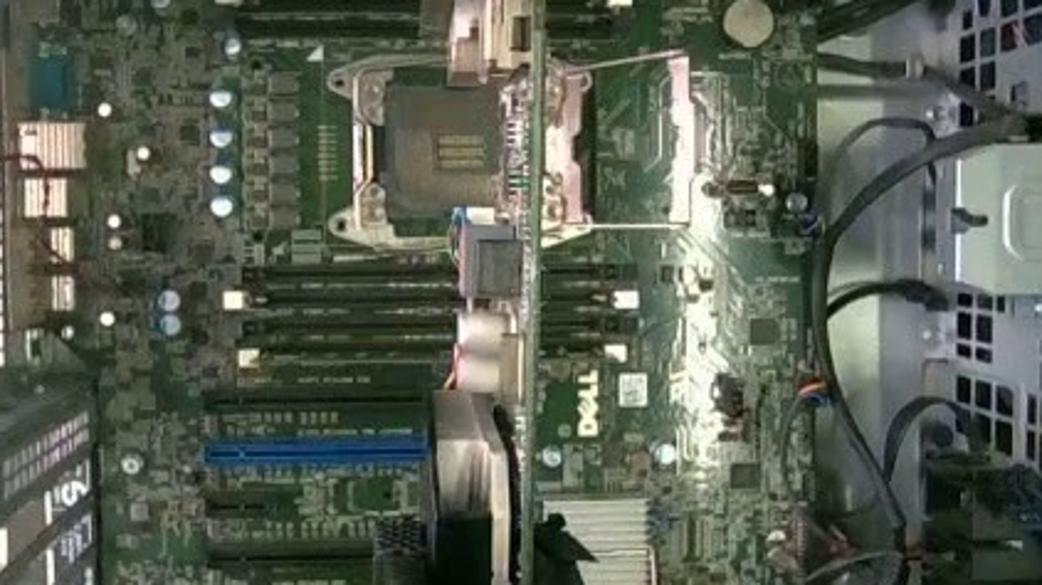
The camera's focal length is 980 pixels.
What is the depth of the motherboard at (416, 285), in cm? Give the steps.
Physical size ≈ 29.7 cm
Edge pixels: (33, 279), (801, 292)
Size in the image = sqrt((801 - 33)^2 + (292 - 279)^2) = 768 px
Depth = focal length * physical size / size in the image = 980 * 29.7 / 768 = 37.9 cm
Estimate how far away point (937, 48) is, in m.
0.41
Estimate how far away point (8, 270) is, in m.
0.34
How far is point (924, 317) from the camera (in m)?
0.41
